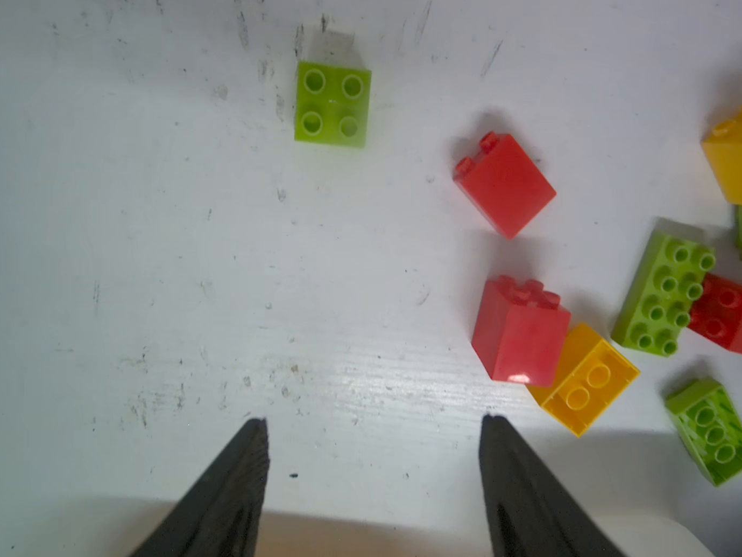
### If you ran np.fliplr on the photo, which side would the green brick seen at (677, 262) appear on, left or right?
Left.

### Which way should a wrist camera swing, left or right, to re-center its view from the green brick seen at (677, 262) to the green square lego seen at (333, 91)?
Left.

